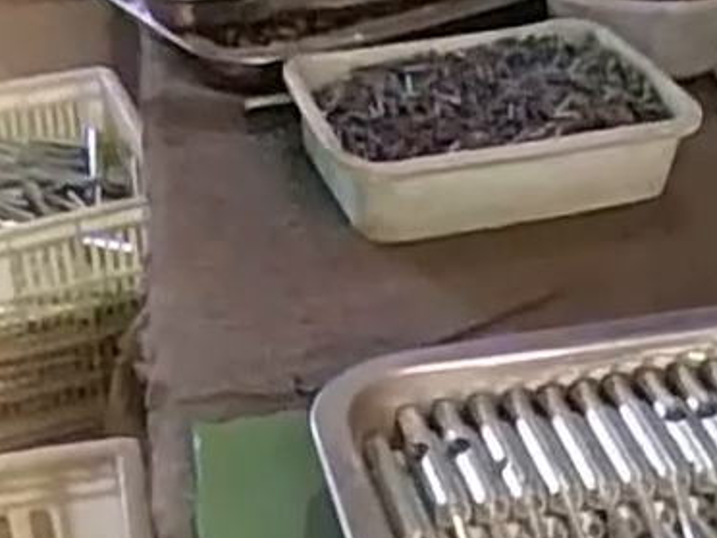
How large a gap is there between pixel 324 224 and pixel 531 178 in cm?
10.0

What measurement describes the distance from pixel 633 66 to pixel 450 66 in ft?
0.30

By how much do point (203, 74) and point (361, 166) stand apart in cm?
18.3

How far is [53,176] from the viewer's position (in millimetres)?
1314

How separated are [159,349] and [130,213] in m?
0.69

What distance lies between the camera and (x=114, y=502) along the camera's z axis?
2.800ft

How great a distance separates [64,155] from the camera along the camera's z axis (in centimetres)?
134.3

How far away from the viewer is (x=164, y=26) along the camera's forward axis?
67.3cm

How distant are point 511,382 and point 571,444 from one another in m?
0.04

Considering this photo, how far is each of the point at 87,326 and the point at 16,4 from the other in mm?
1008

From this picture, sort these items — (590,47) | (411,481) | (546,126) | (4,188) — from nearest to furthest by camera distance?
1. (411,481)
2. (546,126)
3. (590,47)
4. (4,188)

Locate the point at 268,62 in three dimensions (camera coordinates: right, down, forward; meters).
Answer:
(-0.046, -0.106, 0.650)

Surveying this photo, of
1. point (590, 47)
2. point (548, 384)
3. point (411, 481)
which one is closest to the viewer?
point (411, 481)

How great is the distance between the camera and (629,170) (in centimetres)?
58.0

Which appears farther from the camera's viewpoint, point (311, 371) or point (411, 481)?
point (311, 371)

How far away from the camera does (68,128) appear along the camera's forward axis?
1.34 metres

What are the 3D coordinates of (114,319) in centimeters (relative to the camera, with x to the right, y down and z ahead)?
(-23.6, 4.9, 121.7)

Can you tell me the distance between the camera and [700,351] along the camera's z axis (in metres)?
0.47

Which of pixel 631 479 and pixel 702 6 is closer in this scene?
pixel 631 479

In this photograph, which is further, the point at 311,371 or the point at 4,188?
the point at 4,188

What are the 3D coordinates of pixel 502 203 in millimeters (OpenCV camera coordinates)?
(65, -30, 574)

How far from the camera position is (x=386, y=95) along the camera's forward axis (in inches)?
23.14

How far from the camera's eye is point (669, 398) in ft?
1.43
